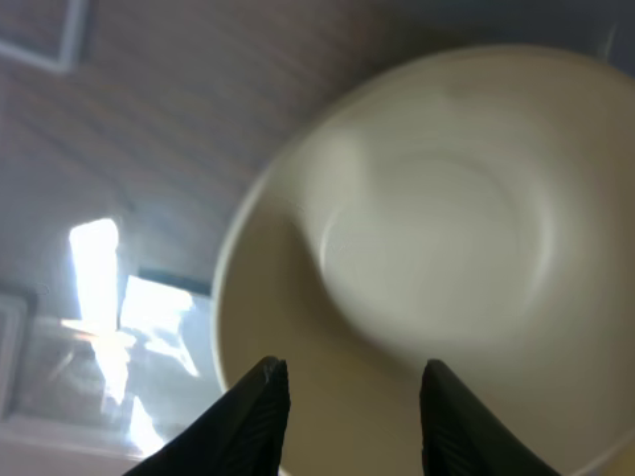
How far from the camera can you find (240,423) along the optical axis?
2.90 inches

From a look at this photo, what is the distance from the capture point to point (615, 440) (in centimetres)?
16.6

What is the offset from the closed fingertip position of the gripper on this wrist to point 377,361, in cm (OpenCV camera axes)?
(2.3, 2.5, 11.2)

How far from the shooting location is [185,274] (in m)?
0.20

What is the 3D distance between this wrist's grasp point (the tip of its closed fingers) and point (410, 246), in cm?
11.6

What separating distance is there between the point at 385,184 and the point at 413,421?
0.11 metres

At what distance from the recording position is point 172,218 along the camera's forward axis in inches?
7.71

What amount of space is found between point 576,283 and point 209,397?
18.7 centimetres

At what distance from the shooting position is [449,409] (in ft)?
0.23

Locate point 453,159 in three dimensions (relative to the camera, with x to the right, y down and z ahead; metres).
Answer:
(0.059, -0.034, 0.183)

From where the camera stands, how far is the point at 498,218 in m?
0.20

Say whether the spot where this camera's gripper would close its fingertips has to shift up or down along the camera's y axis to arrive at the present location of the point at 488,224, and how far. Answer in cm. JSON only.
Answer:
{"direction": "up", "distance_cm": 4.1}

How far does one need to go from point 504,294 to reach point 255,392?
0.16 m

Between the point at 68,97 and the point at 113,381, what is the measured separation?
0.13 meters

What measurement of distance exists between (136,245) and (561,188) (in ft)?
0.62

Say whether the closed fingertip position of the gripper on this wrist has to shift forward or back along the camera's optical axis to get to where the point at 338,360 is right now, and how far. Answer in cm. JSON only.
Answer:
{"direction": "forward", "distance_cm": 10.2}

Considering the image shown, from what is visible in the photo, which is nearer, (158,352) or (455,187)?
(455,187)

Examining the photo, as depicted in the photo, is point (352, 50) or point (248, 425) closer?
point (248, 425)

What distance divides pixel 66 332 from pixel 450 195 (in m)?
0.19

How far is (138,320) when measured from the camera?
20.7 centimetres

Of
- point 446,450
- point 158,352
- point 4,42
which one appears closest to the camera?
point 446,450

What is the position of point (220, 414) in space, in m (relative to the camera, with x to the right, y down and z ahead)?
(-0.016, 0.030, 0.074)

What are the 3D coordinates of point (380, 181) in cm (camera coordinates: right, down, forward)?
(2.8, -2.5, 18.6)

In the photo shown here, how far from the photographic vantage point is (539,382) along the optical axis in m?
0.19

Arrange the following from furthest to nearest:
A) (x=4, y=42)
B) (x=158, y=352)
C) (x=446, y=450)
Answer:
(x=158, y=352), (x=4, y=42), (x=446, y=450)

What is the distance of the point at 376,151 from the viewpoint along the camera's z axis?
7.06 inches

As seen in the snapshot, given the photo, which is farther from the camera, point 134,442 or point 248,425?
point 134,442
